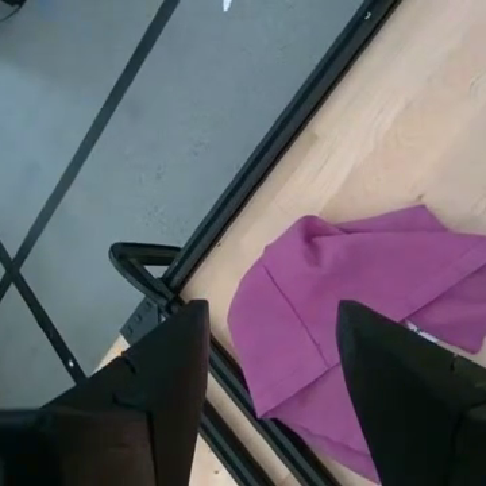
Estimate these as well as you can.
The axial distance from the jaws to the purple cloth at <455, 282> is 19.9 cm.
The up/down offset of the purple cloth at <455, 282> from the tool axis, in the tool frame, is 7.9 cm down.
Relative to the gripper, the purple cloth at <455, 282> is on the right.
